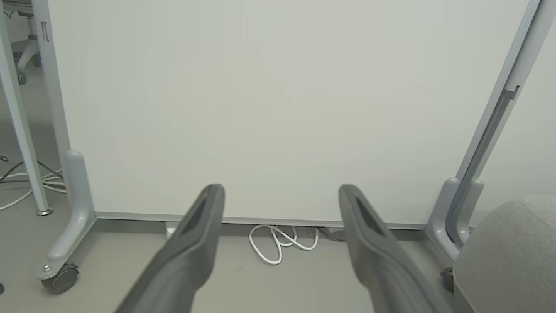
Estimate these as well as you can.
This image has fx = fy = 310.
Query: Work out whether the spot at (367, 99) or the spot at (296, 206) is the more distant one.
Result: The spot at (296, 206).
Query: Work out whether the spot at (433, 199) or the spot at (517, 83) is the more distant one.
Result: The spot at (433, 199).
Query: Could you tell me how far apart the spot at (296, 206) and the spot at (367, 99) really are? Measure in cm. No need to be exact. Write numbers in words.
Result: Thirty-two centimetres.
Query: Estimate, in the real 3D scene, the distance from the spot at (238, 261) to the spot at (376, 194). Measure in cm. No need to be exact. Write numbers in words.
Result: Forty centimetres.
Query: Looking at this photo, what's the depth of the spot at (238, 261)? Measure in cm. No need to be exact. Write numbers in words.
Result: Seventy-six centimetres.
